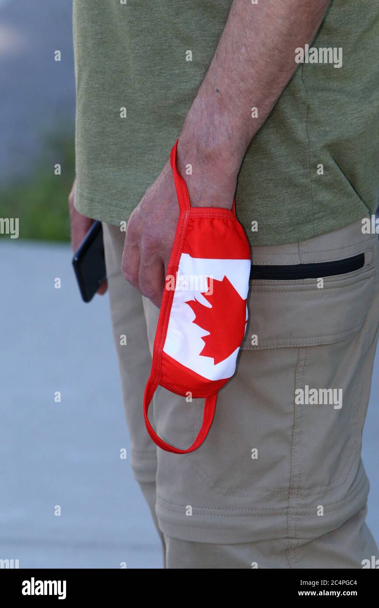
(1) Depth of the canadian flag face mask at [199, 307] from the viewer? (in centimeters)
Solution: 92.6 cm
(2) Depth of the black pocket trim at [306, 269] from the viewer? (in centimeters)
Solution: 97.2 cm
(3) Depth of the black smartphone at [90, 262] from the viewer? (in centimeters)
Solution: 133.8 cm
